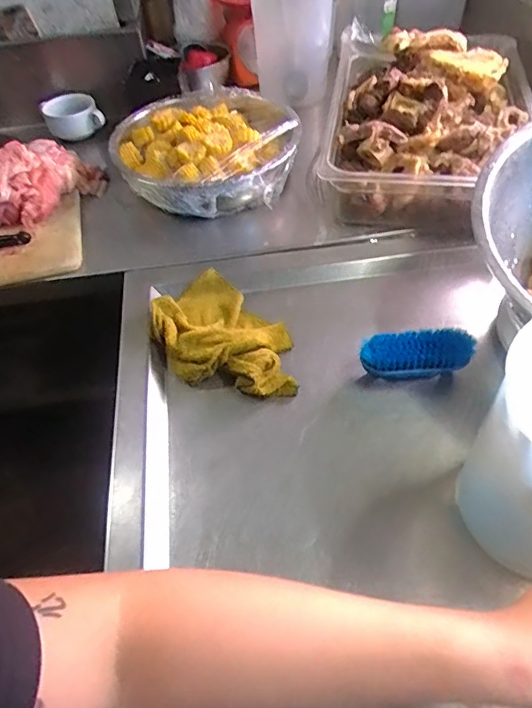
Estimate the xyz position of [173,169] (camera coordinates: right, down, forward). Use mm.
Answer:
(-152, -305, 792)

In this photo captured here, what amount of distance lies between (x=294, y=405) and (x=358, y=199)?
0.37 m

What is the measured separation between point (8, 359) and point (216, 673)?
36.98 inches

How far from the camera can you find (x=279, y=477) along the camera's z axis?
0.52m

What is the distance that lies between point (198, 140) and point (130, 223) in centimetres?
18.1

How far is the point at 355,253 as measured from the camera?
29.00 inches

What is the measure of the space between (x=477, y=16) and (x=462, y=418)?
1058 millimetres

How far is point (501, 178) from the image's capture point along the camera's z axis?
1.889 feet

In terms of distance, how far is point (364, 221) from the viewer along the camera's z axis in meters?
0.77

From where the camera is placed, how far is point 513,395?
0.34m

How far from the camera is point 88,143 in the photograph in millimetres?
1052

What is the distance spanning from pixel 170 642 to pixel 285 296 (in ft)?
1.74

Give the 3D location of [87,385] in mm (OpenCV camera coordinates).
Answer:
(-397, 71, 1068)

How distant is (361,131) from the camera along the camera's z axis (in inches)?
30.11

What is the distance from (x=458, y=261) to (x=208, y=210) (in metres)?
0.40

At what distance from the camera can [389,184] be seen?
704 millimetres

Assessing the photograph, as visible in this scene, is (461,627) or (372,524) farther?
(372,524)

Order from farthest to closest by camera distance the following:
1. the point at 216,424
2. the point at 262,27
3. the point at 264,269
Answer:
the point at 262,27 > the point at 264,269 > the point at 216,424

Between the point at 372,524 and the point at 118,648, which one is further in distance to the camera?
the point at 372,524

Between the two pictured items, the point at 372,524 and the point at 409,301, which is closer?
the point at 372,524

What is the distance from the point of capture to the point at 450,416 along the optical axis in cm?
55.5

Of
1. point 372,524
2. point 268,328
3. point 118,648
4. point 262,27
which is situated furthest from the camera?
point 262,27

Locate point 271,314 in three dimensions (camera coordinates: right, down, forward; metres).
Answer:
(0.008, -0.055, 0.679)
